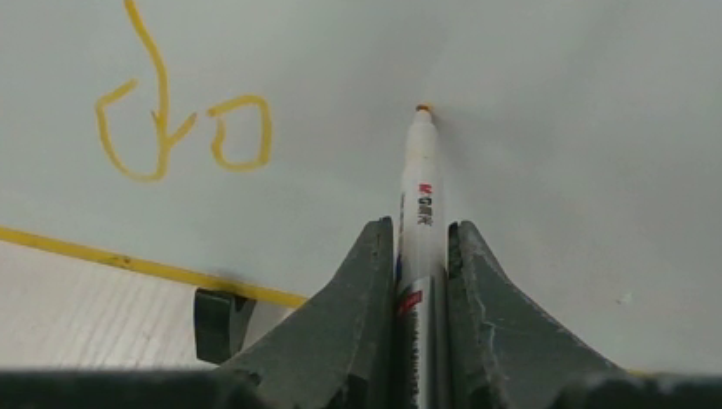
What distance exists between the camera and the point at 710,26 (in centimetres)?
17.8

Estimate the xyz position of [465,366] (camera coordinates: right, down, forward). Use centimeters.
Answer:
(1.3, 1.9, 9.2)

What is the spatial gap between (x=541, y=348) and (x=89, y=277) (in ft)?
0.806

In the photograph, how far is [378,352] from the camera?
0.299 ft

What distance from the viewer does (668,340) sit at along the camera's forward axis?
9.66 inches

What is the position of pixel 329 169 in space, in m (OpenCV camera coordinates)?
(-0.009, -0.011, 0.236)

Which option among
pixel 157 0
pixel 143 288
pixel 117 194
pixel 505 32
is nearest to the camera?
pixel 505 32

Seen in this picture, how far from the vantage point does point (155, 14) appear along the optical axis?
0.709 feet

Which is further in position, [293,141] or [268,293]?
[268,293]

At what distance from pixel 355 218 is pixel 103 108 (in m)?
0.087

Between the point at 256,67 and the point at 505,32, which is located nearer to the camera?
the point at 505,32

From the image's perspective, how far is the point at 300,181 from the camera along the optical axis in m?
0.241

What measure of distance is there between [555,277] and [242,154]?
4.23 inches

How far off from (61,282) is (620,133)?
213mm

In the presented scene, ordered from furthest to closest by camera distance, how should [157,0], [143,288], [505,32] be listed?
[143,288] > [157,0] > [505,32]

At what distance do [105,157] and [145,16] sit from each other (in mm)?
58

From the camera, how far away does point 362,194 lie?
0.782 ft

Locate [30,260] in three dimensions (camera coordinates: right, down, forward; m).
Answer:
(-0.124, 0.020, 0.299)

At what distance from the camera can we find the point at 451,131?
0.708 ft

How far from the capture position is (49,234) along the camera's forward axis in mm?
284

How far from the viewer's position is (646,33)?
183 mm

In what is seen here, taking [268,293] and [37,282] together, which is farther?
[37,282]

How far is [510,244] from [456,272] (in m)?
0.124
